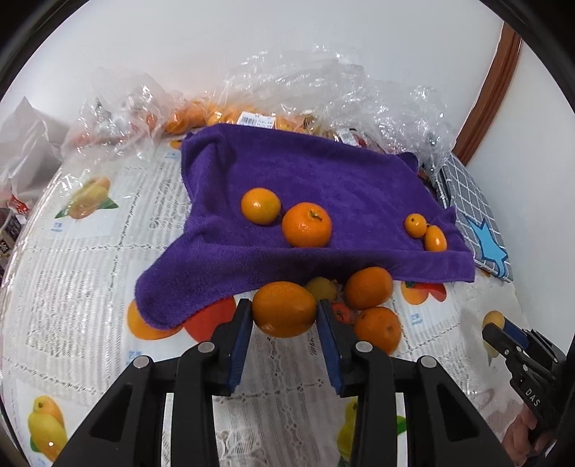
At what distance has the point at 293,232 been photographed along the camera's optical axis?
0.177 meters

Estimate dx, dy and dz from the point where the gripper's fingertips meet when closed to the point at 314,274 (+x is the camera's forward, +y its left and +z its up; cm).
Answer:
(3.5, -2.3, 1.6)

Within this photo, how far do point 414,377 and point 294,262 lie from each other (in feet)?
0.356

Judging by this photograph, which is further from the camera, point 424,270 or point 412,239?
point 412,239

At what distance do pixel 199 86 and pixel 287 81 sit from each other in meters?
0.160

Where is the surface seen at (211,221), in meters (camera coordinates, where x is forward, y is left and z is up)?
(0.147, 0.050, 0.019)

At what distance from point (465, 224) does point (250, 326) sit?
422mm

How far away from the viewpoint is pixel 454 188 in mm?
338

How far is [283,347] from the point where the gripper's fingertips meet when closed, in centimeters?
3.8

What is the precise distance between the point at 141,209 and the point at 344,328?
0.204m

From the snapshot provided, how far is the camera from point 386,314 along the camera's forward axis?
148mm

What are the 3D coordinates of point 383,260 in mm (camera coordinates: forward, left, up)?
(177, -86, -10)

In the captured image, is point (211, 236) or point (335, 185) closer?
point (211, 236)

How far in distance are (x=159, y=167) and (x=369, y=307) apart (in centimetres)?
26.9

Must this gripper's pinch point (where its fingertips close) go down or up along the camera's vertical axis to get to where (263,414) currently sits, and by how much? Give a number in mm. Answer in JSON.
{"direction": "down", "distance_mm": 71}

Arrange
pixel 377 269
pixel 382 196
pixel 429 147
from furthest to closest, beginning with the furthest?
pixel 429 147 > pixel 382 196 > pixel 377 269

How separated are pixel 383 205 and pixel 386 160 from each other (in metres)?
0.112

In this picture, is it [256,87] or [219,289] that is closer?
[219,289]

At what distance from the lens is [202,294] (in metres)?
0.141

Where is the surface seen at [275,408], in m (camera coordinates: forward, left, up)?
(0.117, 0.005, -0.104)

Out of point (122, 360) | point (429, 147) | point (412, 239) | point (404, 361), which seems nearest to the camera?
point (404, 361)

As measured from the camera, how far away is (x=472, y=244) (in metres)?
0.273

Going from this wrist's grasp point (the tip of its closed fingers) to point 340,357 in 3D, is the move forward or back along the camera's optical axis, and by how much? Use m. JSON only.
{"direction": "back", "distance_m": 0.058}

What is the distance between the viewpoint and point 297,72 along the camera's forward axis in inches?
11.80

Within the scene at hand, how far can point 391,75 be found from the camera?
0.341 m

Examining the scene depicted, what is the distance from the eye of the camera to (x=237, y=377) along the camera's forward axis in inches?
2.92

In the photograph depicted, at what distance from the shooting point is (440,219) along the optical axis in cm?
25.7
